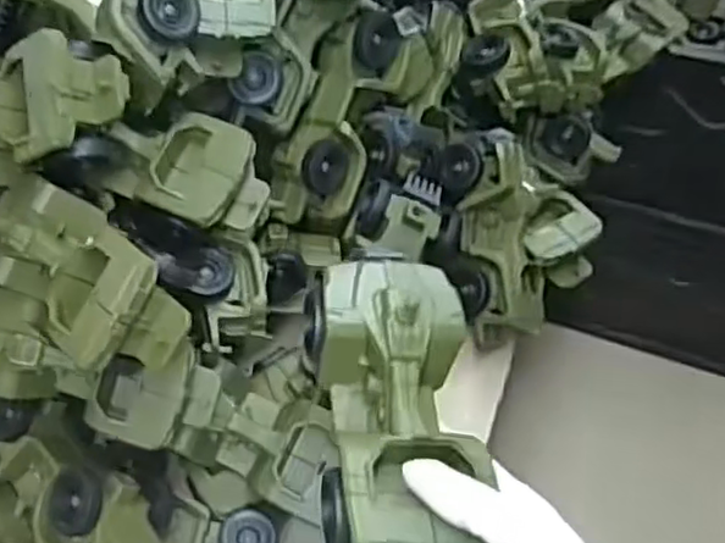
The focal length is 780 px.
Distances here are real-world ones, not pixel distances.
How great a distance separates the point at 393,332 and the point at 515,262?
317 mm

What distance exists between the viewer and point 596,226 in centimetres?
78.3

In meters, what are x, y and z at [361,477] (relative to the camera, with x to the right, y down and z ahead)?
(-0.003, 0.102, 0.398)

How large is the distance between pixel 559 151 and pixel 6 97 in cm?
56.3

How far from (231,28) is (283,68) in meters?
0.08

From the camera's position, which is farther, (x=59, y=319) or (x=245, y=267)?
(x=245, y=267)

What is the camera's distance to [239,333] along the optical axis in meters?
0.59

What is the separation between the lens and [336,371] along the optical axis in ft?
1.48

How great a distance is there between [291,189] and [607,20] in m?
0.50

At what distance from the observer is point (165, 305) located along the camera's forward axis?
469 mm

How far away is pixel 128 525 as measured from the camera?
51.1 cm

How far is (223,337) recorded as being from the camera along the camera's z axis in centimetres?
59.4

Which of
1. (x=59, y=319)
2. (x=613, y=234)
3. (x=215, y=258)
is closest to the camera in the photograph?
(x=59, y=319)

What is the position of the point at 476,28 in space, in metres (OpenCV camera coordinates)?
(0.106, -0.242, 0.811)

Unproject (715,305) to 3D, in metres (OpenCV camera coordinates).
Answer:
(0.542, 0.052, 1.381)

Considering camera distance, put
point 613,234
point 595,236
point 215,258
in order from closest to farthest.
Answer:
point 215,258 → point 595,236 → point 613,234

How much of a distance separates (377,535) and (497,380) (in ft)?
1.30

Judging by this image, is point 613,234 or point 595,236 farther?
point 613,234

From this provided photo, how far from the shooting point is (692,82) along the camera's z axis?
113.3 centimetres

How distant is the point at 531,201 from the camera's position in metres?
0.74

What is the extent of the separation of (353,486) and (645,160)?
995mm

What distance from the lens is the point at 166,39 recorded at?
0.53 m
